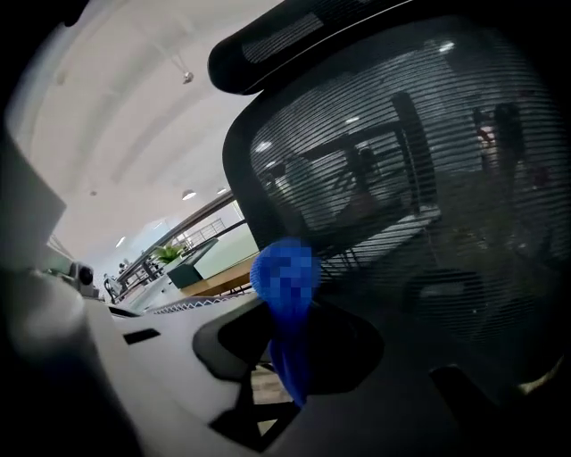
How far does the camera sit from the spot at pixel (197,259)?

16.5 in

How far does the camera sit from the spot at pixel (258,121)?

6.1 in

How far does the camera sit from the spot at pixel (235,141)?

7.1 in

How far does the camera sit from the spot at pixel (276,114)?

5.5 in

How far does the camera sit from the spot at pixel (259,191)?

7.5 in

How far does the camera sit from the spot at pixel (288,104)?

4.9 in

